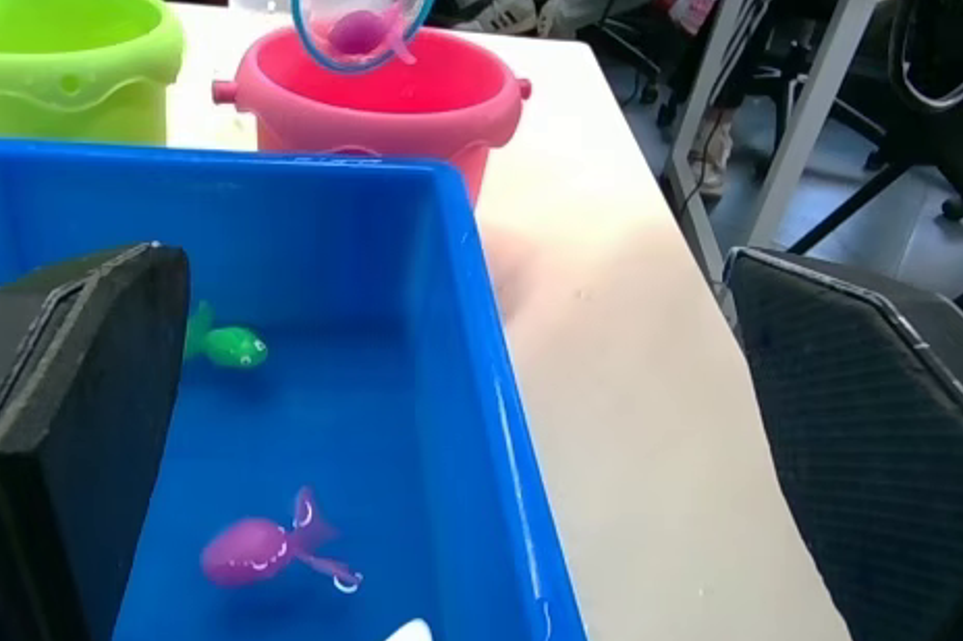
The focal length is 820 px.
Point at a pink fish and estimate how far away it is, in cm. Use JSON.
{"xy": [252, 552], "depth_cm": 20.9}
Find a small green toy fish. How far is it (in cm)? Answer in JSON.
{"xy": [237, 347], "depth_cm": 27.7}
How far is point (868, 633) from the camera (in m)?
0.072
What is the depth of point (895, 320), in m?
0.070
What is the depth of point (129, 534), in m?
0.076
